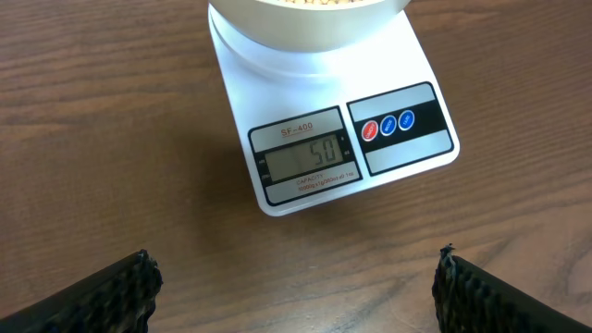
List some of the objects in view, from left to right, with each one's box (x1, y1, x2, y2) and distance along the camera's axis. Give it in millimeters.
- white digital kitchen scale: [209, 6, 460, 216], 210 mm
- beige bowl: [210, 0, 410, 52], 156 mm

